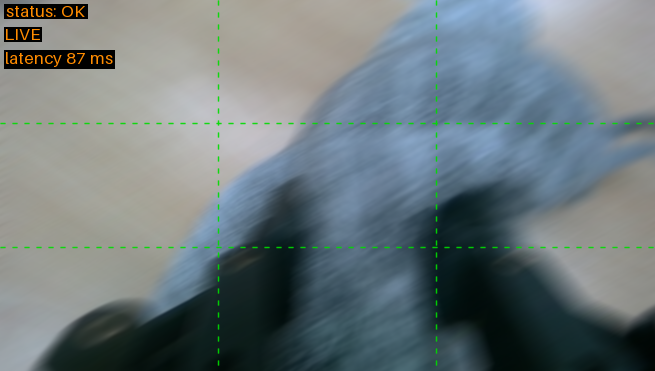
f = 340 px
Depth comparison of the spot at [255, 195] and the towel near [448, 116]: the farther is the spot at [255, 195].
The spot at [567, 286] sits 5.0 inches from the camera.
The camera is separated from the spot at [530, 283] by 2.4 inches.
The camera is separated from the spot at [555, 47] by 6.2 inches.
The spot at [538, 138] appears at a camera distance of 3.3 inches.
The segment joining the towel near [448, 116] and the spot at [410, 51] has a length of 0.9 inches.
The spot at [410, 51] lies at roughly 3.6 inches from the camera.
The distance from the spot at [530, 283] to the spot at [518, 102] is 1.8 inches.
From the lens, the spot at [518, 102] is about 3.3 inches away.
